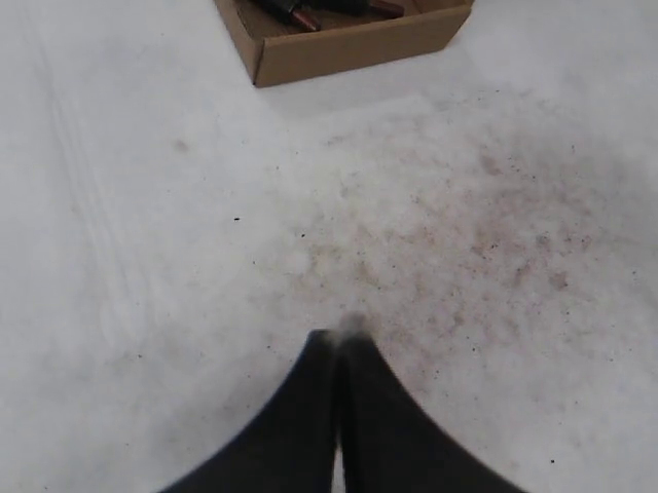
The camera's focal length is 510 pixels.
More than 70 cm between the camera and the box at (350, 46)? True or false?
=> false
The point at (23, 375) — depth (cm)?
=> approximately 22.7 cm
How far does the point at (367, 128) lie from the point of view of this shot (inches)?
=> approximately 13.0 in
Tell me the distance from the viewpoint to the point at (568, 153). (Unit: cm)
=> approximately 36.6 cm
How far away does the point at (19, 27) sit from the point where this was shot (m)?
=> approximately 0.297 m
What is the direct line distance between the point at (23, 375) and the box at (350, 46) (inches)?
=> approximately 9.9 in
